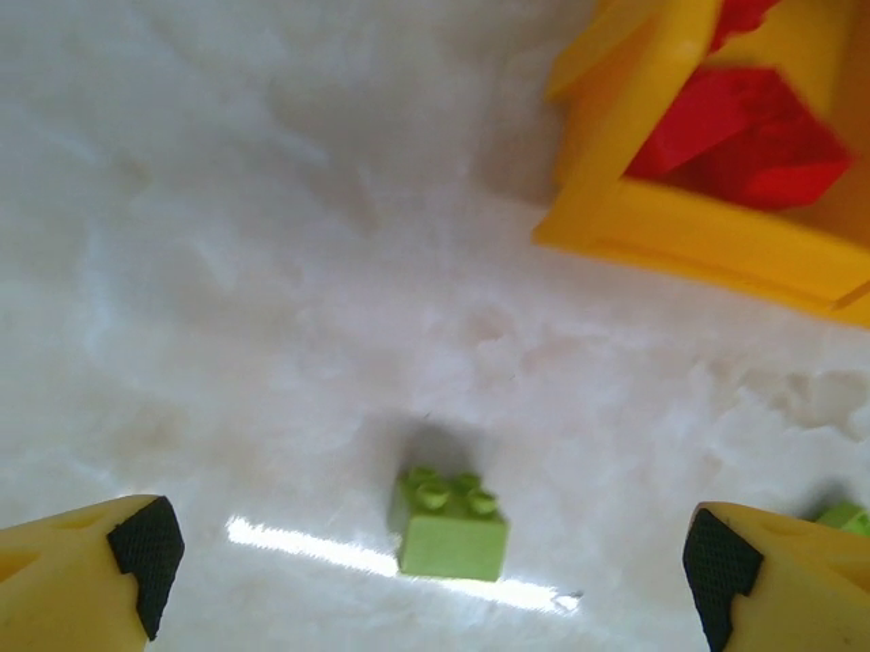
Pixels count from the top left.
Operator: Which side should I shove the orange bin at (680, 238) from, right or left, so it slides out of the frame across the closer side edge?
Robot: Left.
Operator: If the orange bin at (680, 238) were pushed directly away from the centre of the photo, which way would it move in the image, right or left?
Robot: Right.
